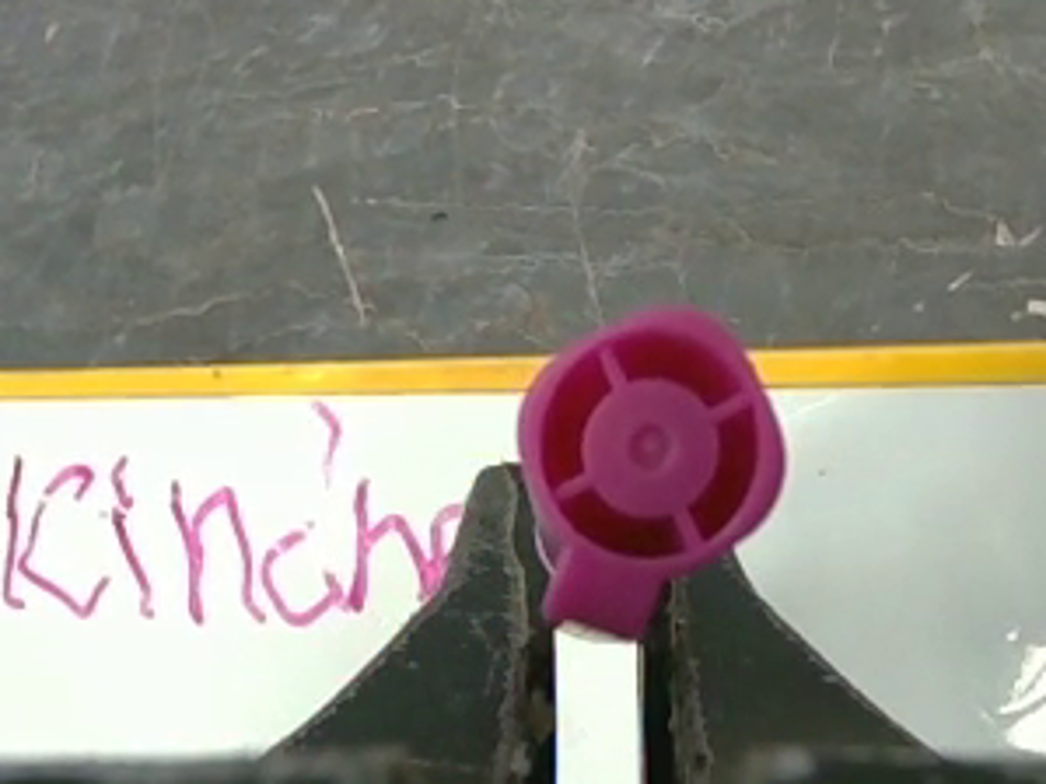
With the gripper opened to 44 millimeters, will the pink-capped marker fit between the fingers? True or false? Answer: True
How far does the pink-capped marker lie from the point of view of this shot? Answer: Approx. 97 millimeters
